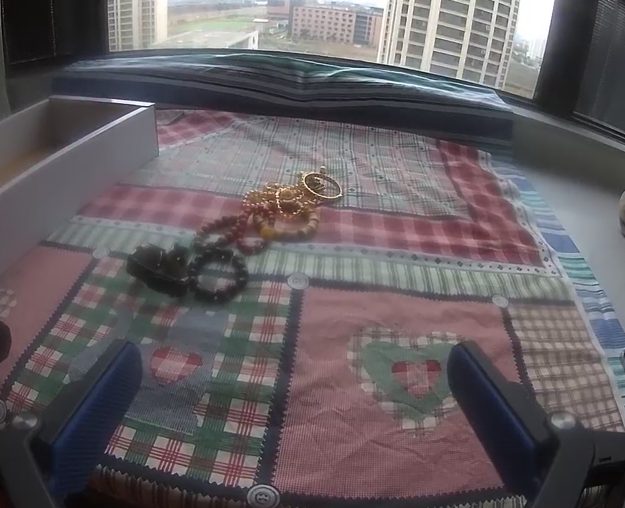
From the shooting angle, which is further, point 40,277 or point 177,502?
point 40,277

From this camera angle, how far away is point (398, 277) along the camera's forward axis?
0.42 meters

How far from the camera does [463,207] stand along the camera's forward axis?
22.00 inches

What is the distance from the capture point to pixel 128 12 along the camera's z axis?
77.6 cm

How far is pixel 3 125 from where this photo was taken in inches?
19.32

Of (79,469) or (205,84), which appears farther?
(205,84)

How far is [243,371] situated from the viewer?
30.5 centimetres

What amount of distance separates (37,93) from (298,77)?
759 millimetres

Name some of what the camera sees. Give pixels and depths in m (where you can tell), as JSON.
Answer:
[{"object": "black bracelet", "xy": [218, 275]}, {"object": "dark folded cushion", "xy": [300, 79], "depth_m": 0.727}]

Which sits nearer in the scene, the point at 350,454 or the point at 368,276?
the point at 350,454

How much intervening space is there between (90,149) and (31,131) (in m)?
0.30

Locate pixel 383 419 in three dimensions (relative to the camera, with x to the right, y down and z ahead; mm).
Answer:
(60, 136, 281)

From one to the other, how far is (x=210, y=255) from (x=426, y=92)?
0.60 m

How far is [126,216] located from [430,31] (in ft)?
2.70

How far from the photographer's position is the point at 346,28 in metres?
0.80

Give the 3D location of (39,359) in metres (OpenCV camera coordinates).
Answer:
(-0.250, 0.103, 0.266)

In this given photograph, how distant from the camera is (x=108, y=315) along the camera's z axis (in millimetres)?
328

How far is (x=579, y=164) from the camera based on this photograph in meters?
0.76
